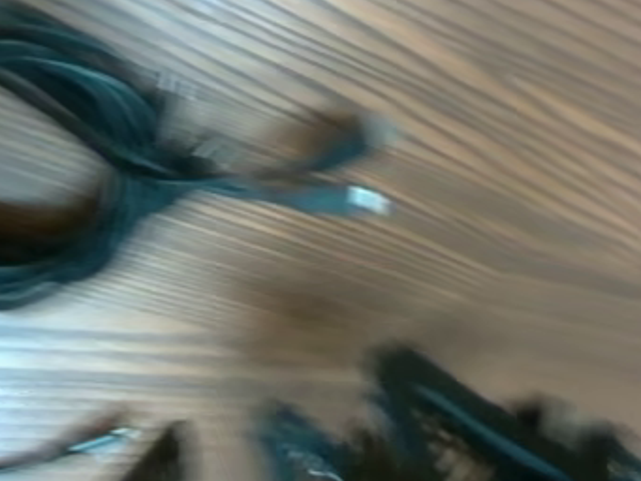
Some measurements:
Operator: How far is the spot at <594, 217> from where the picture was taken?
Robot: Approximately 35.1 cm
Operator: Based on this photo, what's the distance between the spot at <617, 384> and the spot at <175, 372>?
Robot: Approximately 29.6 cm
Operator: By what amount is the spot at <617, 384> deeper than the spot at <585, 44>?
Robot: Approximately 11.3 cm
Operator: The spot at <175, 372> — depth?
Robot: Approximately 29.1 cm
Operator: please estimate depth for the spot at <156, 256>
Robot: Approximately 26.5 cm
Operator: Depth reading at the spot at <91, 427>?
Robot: Approximately 28.5 cm
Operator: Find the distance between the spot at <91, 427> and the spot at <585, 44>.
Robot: Approximately 30.2 cm
